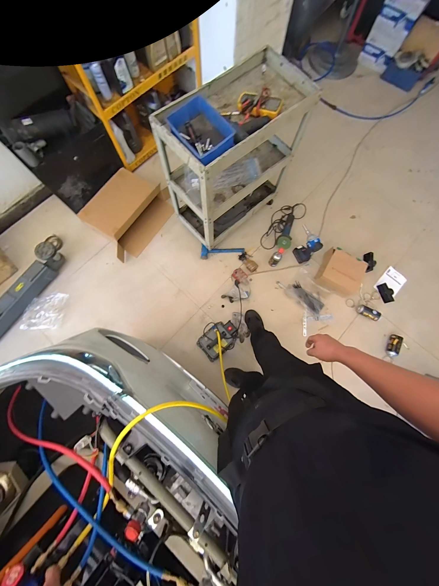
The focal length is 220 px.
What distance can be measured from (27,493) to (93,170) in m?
1.71

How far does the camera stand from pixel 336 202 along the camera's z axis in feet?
5.38

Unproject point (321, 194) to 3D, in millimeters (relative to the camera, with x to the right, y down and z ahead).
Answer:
(771, -747, 1638)

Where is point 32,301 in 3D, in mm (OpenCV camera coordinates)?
(-1225, 53, 1411)

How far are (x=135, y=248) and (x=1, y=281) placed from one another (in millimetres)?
958

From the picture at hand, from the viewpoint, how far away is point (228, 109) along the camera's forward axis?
974 millimetres

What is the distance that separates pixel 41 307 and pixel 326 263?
1.91 m

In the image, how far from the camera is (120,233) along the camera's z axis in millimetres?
1424

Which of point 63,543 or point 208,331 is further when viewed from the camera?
point 208,331

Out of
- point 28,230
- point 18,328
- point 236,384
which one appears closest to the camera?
point 236,384

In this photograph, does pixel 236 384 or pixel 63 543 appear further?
pixel 236 384

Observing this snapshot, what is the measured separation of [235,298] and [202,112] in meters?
0.96

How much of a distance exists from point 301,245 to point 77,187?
63.26 inches

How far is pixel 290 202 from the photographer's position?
5.302 feet

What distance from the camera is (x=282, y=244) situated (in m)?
1.47

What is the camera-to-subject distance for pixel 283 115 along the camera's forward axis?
2.963 feet

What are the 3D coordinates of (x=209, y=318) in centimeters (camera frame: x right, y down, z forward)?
(-6.8, 16.7, 144.1)

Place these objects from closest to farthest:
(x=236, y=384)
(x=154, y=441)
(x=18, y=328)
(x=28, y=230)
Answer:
(x=154, y=441) → (x=236, y=384) → (x=18, y=328) → (x=28, y=230)

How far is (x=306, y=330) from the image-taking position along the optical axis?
1427 millimetres

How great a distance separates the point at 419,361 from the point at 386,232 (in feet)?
3.04

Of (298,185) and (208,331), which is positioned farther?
(298,185)

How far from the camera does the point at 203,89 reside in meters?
0.94

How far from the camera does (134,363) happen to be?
29.86 inches
